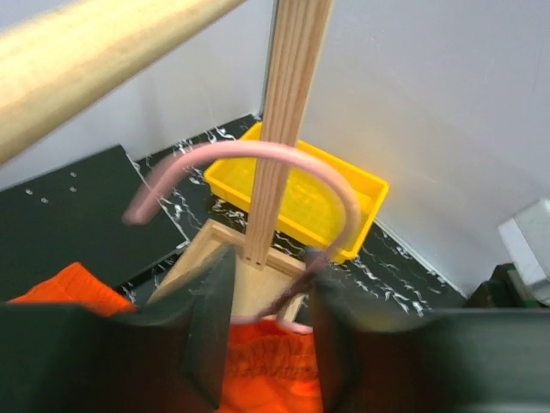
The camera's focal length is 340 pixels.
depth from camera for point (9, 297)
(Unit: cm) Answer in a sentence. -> It's roughly 55.8 centimeters from the lens.
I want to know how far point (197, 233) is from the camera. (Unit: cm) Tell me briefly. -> Roughly 72.7 centimeters.
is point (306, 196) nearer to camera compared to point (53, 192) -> no
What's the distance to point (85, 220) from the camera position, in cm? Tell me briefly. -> 64.9 centimeters.
